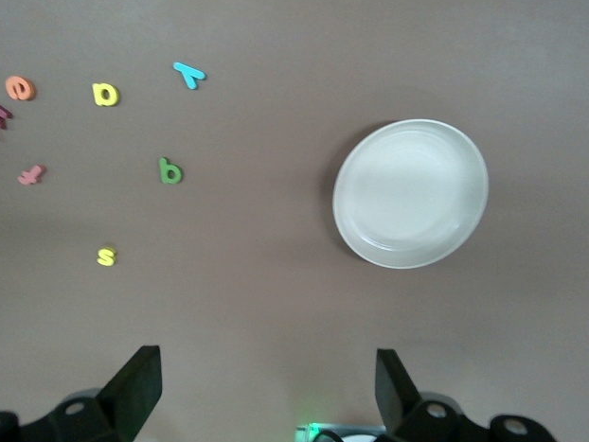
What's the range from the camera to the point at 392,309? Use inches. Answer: approx. 21.6 in
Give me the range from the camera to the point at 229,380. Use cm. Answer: approx. 58.7 cm
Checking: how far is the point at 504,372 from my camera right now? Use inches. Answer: approx. 23.7 in
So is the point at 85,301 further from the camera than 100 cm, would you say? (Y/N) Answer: N
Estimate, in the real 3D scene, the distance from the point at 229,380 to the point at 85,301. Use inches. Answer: approx. 9.9 in
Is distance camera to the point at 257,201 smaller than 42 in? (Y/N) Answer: Y
